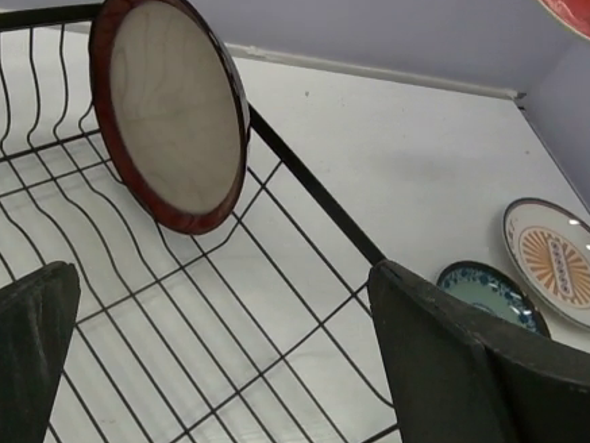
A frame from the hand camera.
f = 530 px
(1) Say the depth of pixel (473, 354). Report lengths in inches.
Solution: 3.4 inches.
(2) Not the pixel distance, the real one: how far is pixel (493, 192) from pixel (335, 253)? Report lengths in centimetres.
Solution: 31.3 centimetres.
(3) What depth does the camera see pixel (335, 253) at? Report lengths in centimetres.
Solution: 57.3 centimetres.
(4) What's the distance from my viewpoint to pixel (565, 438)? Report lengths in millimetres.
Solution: 64 millimetres.
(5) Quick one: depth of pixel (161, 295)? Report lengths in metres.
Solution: 0.451 metres.
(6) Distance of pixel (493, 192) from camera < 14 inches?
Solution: Nope.
